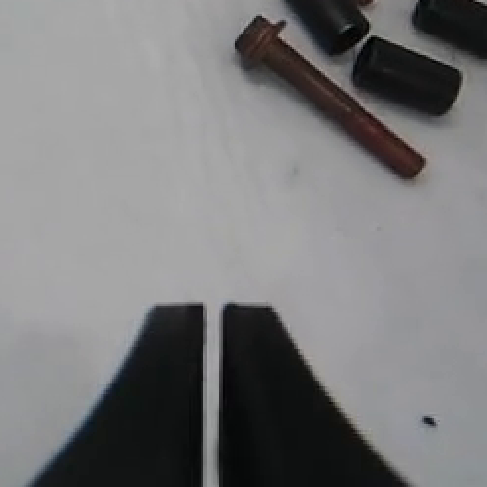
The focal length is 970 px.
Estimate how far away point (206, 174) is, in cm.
31.2
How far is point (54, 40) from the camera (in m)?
0.328
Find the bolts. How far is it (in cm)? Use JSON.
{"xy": [332, 99], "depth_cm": 33.7}
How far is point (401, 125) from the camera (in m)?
0.352
